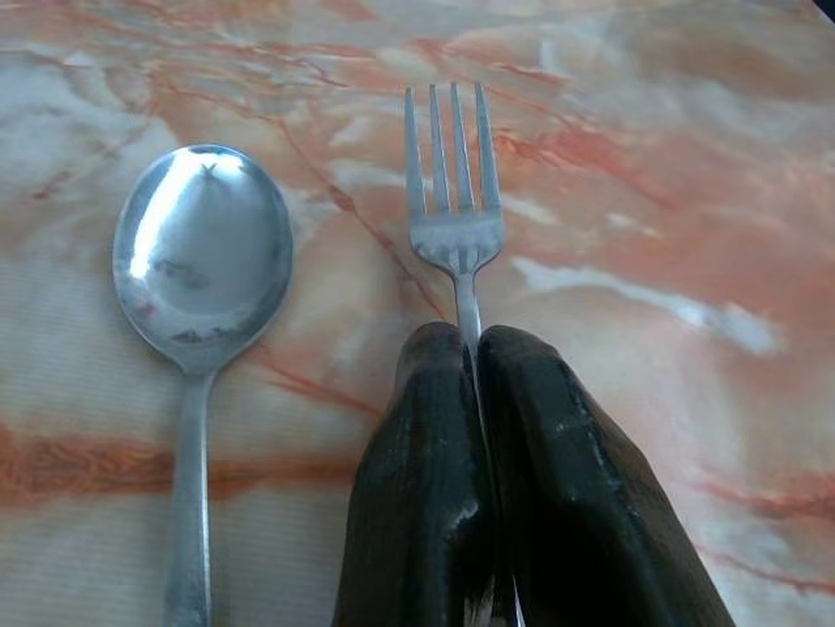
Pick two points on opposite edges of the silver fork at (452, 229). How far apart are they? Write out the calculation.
Actual size ≈ 2.5 cm
Edge pixels: (409, 233), (503, 226)
Size in pixels = sqrt((503 - 409)^2 + (233 - 226)^2) = 94 px
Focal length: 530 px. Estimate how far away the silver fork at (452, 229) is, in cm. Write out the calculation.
Distance = focal length * actual size / size in pixels = 530 * 2.5 / 94 = 14.1 cm
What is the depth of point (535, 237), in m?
0.161
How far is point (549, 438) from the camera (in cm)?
6.4
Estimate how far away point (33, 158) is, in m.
0.159
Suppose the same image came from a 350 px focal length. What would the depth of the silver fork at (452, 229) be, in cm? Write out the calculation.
Distance = focal length * actual size / size in pixels = 350 * 2.5 / 94 = 9.3 cm
